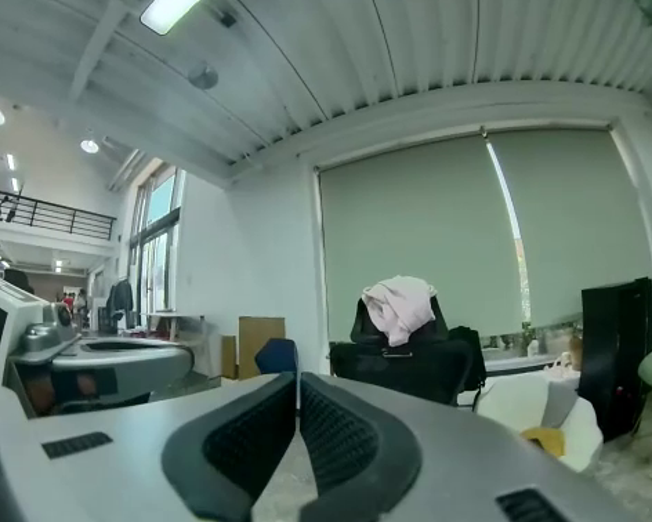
How far is point (332, 178) located from point (369, 272) (cm)? A rough figure will do.
I get 109 cm.

Find any garment. Give the pixel, then the depth in cm.
(399, 304), 60 cm

